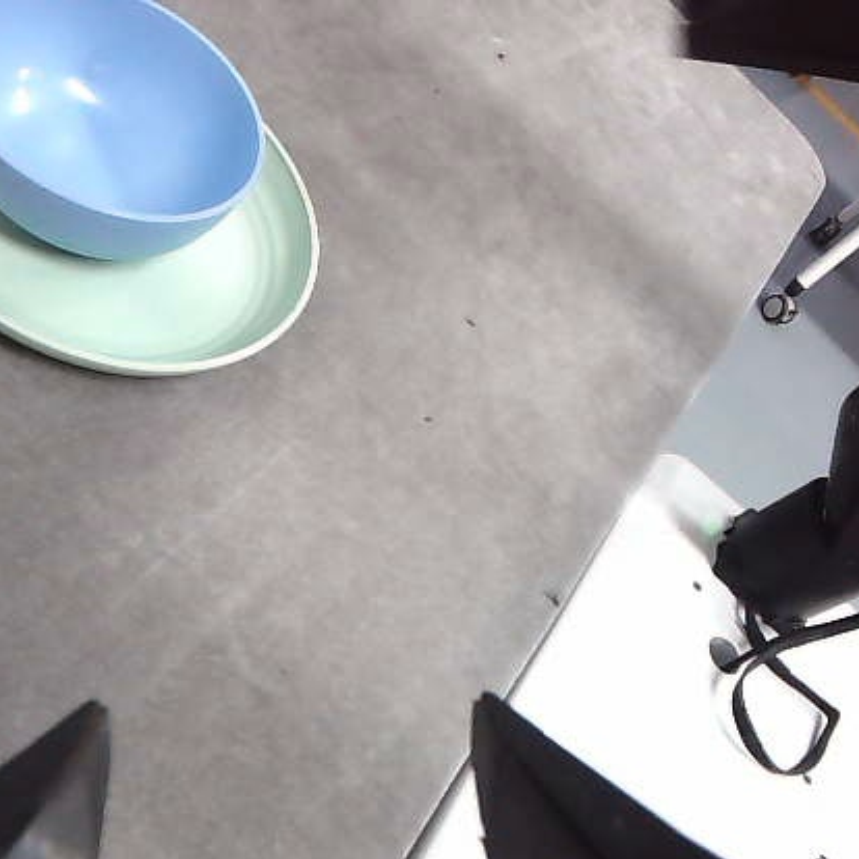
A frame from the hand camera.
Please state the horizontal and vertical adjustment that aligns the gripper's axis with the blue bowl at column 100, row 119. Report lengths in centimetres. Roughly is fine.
You'd move 9 centimetres left and 8 centimetres up.
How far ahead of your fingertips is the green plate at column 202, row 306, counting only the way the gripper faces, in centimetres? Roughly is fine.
I'd say 33 centimetres.
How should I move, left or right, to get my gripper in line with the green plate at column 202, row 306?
That's left.
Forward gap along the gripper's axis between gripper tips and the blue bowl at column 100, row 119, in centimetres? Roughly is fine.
Approximately 38 centimetres.
